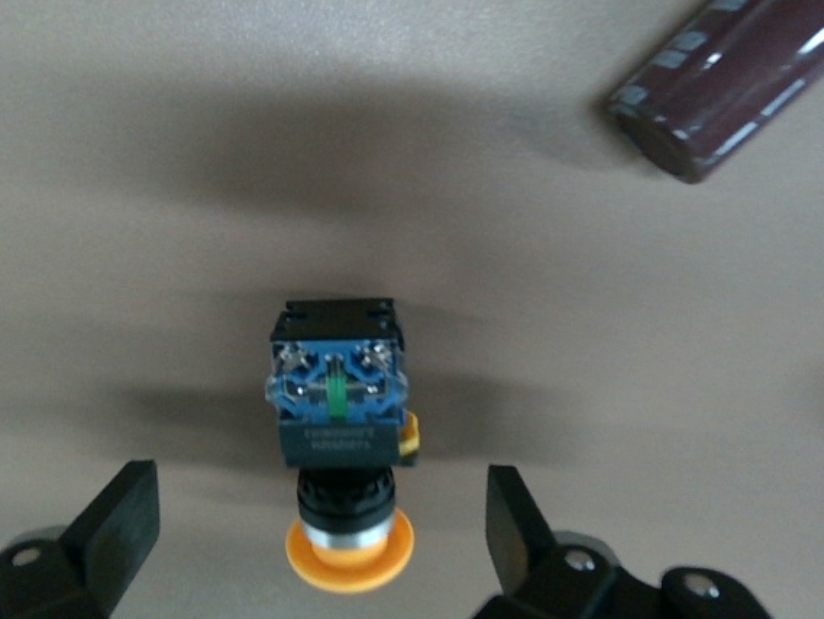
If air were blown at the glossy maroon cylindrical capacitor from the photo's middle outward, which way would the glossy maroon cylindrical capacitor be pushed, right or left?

Right.

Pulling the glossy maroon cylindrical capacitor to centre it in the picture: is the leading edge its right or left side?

Left.

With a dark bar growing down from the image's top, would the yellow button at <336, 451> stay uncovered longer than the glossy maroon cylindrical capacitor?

Yes.

